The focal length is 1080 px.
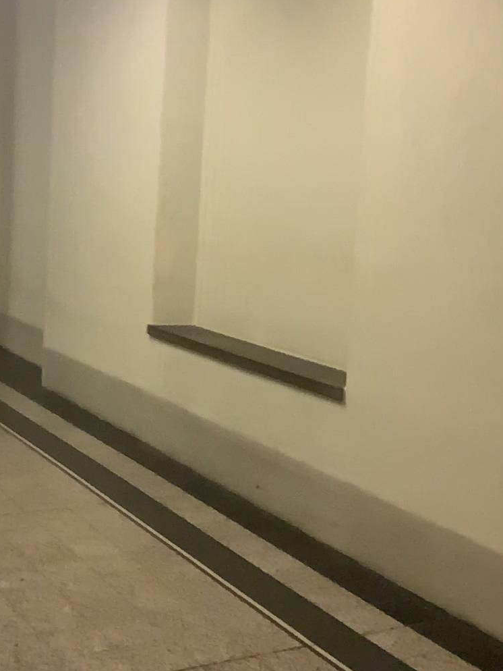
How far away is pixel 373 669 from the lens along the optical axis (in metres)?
3.57

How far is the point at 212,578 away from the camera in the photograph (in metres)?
4.24

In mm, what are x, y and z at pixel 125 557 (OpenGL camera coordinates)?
(-507, -891, -4379)

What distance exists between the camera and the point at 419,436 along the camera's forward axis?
431 centimetres

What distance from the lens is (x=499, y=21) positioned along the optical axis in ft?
12.6

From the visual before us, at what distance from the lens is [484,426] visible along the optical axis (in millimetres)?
3988

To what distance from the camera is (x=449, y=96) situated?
4.07m

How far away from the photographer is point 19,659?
3417 millimetres

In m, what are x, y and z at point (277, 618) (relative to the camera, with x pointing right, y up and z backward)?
(0.09, -1.00, -3.92)

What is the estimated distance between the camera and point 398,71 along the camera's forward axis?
4303mm

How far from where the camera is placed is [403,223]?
434 centimetres

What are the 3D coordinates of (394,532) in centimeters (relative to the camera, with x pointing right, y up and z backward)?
(57, -79, -450)
